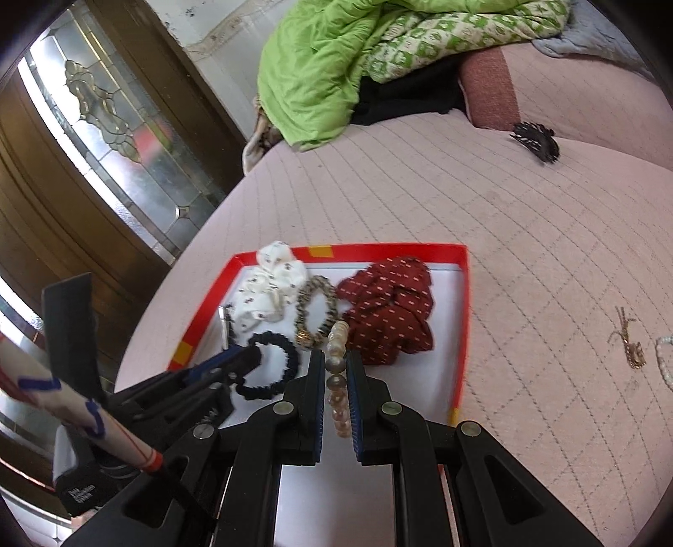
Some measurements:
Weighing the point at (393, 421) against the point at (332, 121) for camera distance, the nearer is the point at (393, 421).
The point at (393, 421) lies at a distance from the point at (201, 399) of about 10 centimetres.
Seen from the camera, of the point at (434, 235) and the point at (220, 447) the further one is the point at (434, 235).
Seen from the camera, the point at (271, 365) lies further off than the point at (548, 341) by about 7 centimetres.
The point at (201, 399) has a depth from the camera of 11 centimetres.
